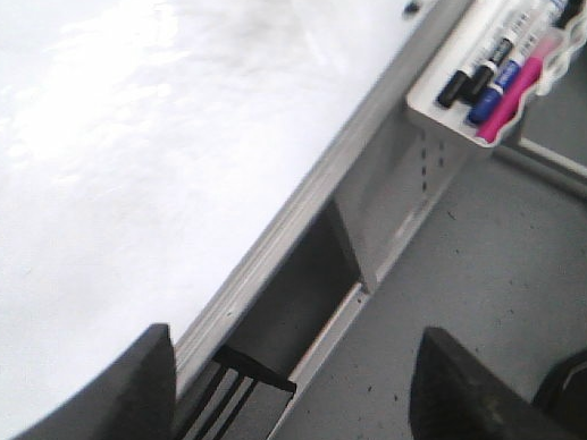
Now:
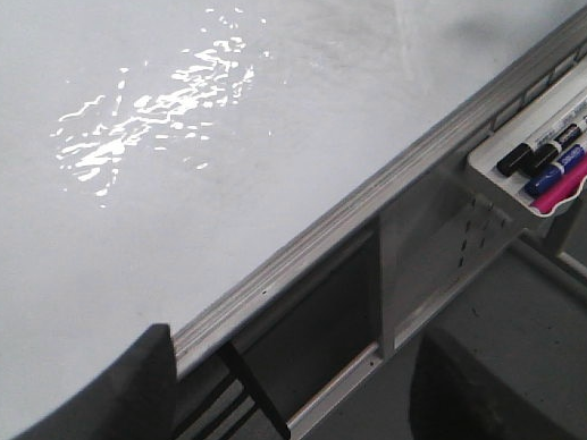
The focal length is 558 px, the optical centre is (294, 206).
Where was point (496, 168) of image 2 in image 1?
[437, 101]
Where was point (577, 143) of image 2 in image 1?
[511, 59]
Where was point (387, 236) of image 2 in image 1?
[342, 199]
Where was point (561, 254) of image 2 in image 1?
[521, 141]
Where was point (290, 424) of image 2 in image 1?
[293, 378]
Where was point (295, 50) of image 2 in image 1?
[196, 69]
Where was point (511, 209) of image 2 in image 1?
[457, 142]
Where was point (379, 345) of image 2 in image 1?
[362, 284]
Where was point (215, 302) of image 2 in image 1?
[179, 337]
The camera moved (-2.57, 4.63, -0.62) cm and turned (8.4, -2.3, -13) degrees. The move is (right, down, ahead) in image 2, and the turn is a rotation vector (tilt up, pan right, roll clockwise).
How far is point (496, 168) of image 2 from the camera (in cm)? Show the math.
In image 1: (437, 101)
Lens distortion: small
Without the rotation = (437, 101) rotated by (-8.4, 2.3, 13) degrees = (470, 220)
Parallax in y = 220 - 168 = 52 px
Pixels from centre = 220 - 206 = 14 px
Depth = (focal length × move down - pixels from centre × move ahead) / parallax = (558 × 4.63 - 14 × (-0.62)) / 52 = (2583.54 - (-8.68)) / 52 = 2592.22 / 52 = 49.9 cm
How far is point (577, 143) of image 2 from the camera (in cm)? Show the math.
In image 1: (511, 59)
Lens distortion: small
Without the rotation = (511, 59) rotated by (-8.4, 2.3, 13) degrees = (551, 196)
Parallax in y = 196 - 143 = 53 px
Pixels from centre = 196 - 206 = -10 px
Depth = (focal length × move down - pixels from centre × move ahead) / parallax = (558 × 4.63 - (-10) × (-0.62)) / 53 = (2583.54 - 6.2) / 53 = 2577.34 / 53 = 48.6 cm
